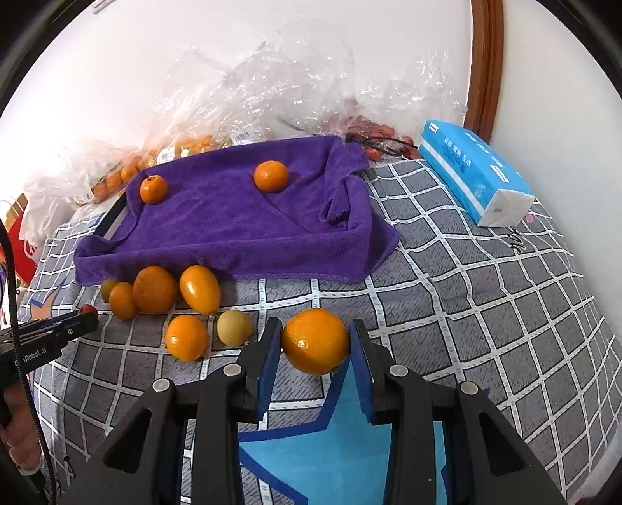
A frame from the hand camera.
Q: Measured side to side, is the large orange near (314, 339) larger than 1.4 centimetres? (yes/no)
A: yes
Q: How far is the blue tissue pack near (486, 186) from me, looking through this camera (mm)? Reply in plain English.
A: The depth of the blue tissue pack near (486, 186) is 183 millimetres.
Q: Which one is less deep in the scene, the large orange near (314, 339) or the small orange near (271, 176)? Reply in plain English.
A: Measured from the camera, the closer of the large orange near (314, 339) and the small orange near (271, 176) is the large orange.
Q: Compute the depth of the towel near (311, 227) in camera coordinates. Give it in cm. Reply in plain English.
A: In this image, the depth of the towel near (311, 227) is roughly 22.3 centimetres.
